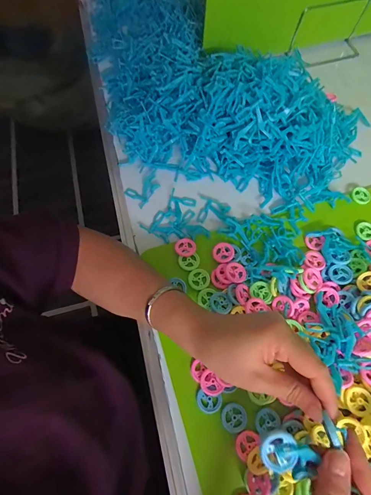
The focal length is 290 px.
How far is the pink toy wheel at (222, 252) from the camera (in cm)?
41.5
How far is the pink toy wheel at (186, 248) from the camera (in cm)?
42.1
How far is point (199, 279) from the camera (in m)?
0.405
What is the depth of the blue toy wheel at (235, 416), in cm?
33.7
